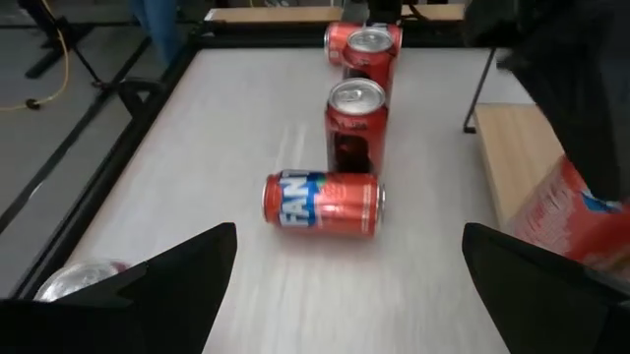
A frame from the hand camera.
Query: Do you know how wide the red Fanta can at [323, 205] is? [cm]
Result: 6.0 centimetres.
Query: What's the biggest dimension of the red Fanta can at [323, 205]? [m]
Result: 0.115 metres.
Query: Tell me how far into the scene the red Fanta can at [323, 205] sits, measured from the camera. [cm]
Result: 31.1 centimetres.
